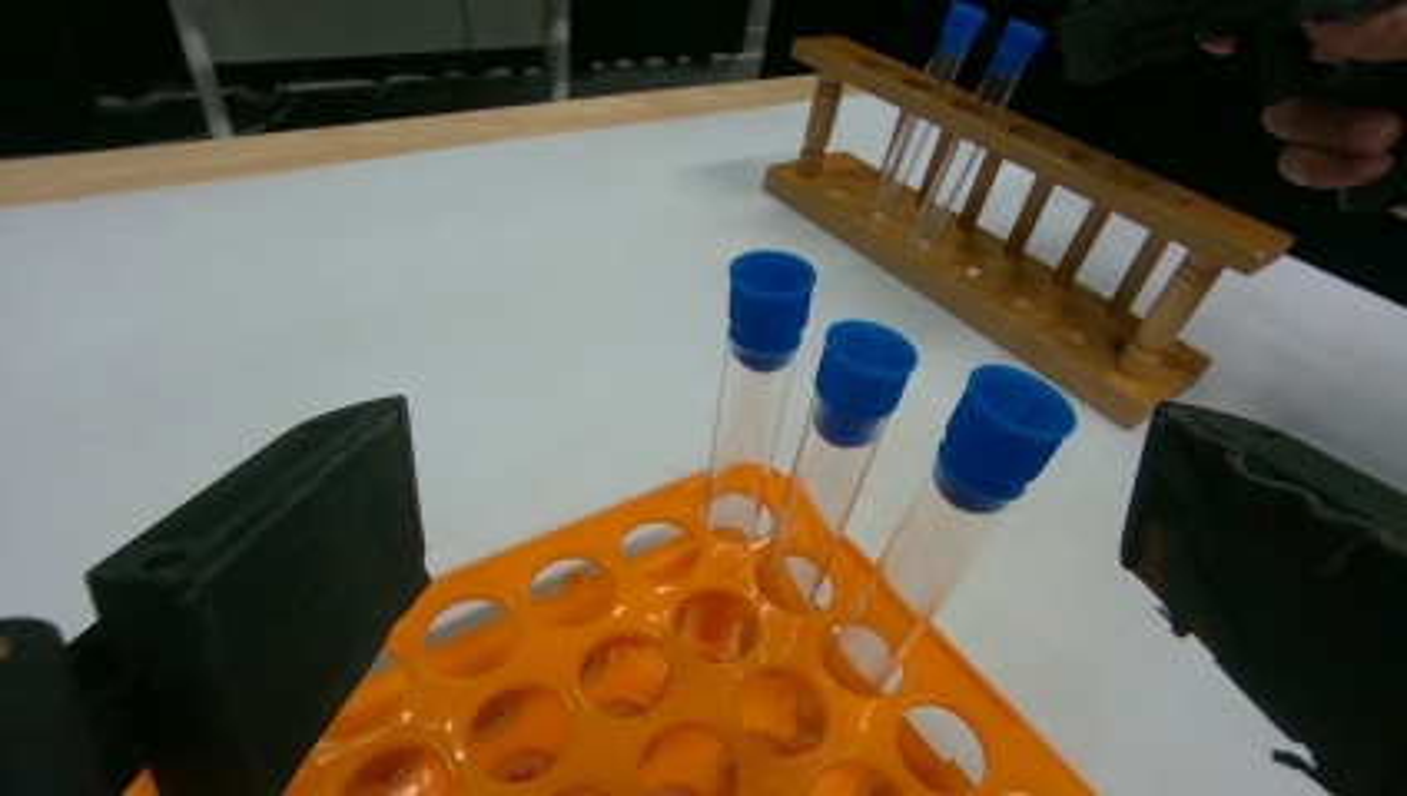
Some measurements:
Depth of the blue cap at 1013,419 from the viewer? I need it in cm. 10.5 cm
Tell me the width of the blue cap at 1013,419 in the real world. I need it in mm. 14 mm
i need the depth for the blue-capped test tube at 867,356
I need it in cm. 12.4 cm
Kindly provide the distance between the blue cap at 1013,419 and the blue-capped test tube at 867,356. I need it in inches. 1.1 in
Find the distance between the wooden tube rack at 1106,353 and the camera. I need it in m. 0.321 m
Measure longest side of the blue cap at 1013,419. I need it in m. 0.021 m
